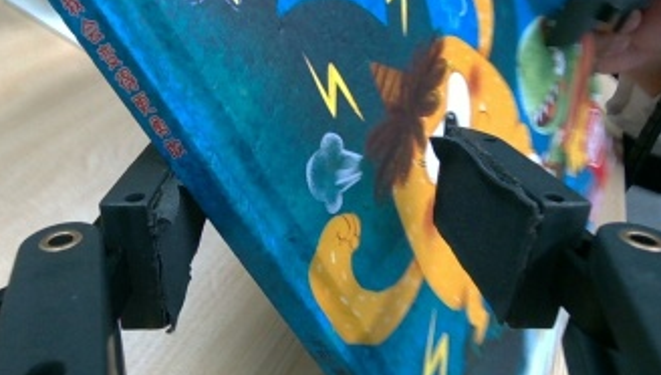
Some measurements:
1. I'm wondering how far the cover at x=289, y=79 is from the point at x=91, y=7. Use mm.
36mm
2. I'm wondering how far the point at x=123, y=190 is from the point at x=492, y=89. Use mm.
126mm
3. I'm wondering how far the point at x=33, y=144 is from the point at x=85, y=83. Use mm.
60mm
4. I'm wondering how far the point at x=494, y=257 is from the point at x=373, y=186. Use mm.
28mm
5. Quick one: the point at x=85, y=83 nearer the lens than the cover at x=289, y=79? Answer yes or no.
no
6. which of the point at x=492, y=89 and the point at x=494, y=257 does the camera see from farther away
the point at x=492, y=89
